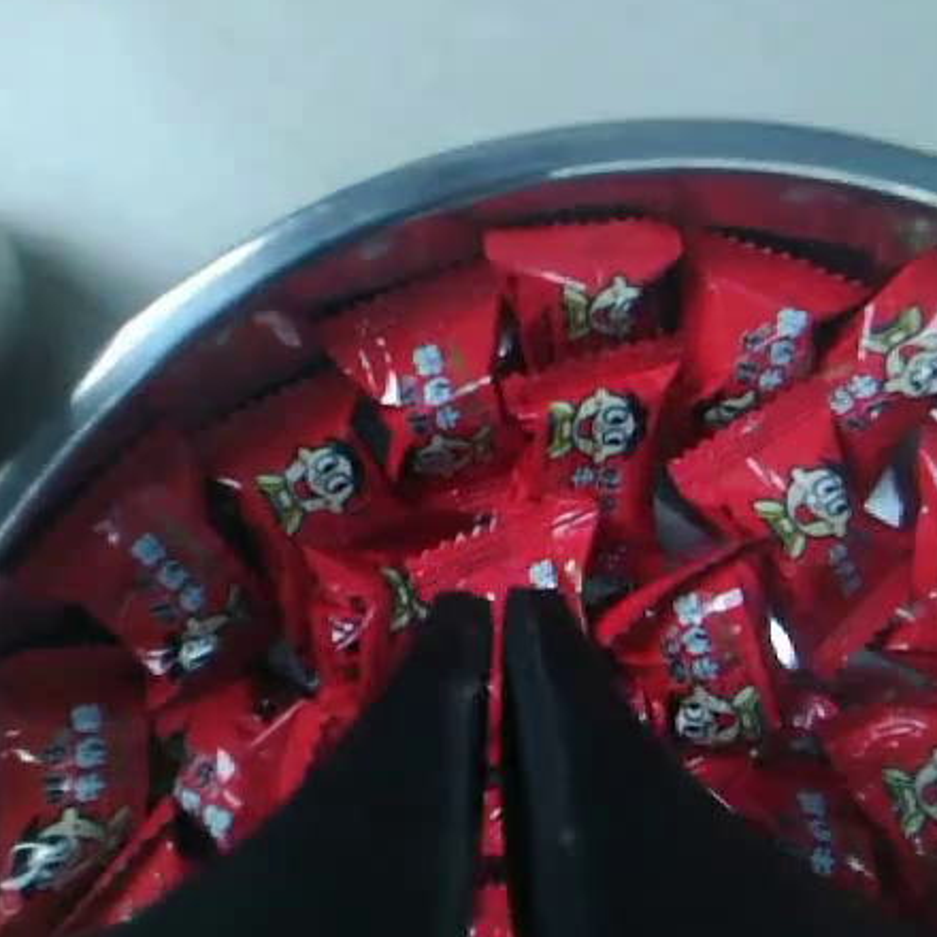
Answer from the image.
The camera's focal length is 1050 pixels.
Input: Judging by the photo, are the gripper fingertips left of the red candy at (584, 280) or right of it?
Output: left
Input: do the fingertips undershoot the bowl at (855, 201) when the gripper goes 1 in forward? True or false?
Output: true
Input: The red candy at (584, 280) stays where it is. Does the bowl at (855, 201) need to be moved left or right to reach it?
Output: left
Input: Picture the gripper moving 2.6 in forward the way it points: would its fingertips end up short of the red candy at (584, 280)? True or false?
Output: false
